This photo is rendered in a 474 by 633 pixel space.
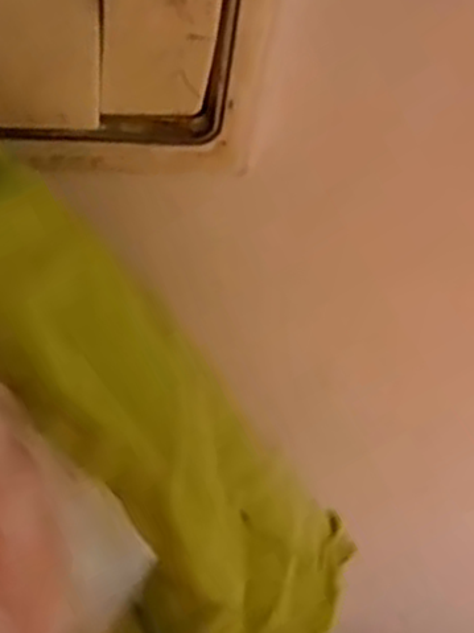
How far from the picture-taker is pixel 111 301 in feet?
0.55

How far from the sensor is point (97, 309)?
164mm

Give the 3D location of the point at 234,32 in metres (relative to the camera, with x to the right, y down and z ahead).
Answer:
(0.000, -0.050, 0.163)

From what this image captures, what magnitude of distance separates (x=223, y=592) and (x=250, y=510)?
2.0 centimetres

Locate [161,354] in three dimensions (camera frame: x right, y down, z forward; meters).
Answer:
(-0.015, 0.007, 0.181)

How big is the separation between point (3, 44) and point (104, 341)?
0.05 meters

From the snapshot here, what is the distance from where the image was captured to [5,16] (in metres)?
0.15

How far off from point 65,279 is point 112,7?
0.150 ft

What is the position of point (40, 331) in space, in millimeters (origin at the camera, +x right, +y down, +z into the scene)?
(-33, 2, 154)

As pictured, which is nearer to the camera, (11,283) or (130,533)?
(11,283)

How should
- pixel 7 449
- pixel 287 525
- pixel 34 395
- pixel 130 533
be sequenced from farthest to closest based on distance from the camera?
pixel 287 525
pixel 130 533
pixel 34 395
pixel 7 449

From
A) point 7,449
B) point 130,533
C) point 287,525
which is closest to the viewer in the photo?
point 7,449

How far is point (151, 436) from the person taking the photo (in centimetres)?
18.0

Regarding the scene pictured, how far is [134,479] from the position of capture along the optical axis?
180 millimetres

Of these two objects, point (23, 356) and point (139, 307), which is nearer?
point (23, 356)

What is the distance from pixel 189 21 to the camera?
0.15 meters

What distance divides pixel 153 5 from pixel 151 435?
7.9 cm

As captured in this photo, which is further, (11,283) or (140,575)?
(140,575)

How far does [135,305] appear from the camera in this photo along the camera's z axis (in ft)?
0.57

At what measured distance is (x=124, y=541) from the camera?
0.18 meters

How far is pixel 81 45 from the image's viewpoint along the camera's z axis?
0.516 ft
